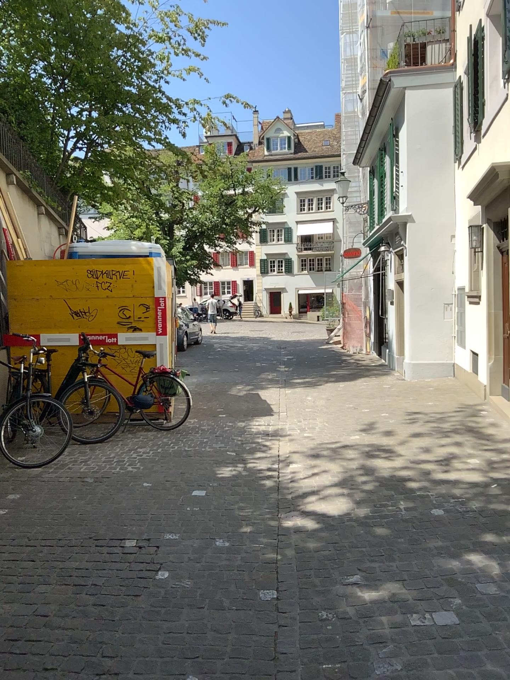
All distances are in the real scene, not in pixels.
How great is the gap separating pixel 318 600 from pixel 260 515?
1221 millimetres

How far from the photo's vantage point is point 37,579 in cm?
319

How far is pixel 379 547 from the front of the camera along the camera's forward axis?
3475 mm

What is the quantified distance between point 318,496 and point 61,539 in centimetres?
189

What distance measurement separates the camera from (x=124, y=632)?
2688 mm

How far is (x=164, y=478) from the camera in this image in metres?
4.92

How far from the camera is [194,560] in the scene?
3420 mm

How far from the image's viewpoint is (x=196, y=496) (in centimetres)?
449

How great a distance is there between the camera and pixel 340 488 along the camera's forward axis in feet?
14.9

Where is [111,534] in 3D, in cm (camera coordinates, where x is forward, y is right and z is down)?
(380, -96, 131)

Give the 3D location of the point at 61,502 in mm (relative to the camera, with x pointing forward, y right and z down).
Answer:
(4355, -1491, 1255)

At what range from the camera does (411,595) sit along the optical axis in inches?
114

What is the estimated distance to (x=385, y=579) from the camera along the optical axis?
308 centimetres

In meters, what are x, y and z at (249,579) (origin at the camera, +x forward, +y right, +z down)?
(3.19, -0.04, 1.35)
